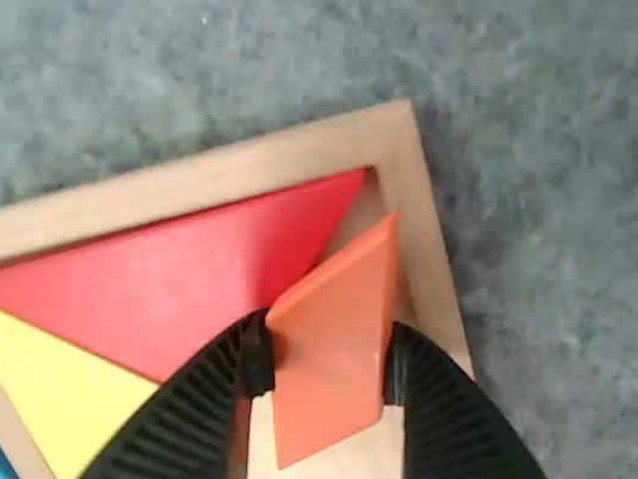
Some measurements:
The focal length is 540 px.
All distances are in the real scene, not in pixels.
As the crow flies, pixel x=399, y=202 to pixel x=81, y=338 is 81 millimeters.
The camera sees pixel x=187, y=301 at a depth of 125 millimeters.
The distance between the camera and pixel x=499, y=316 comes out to 130 millimeters.
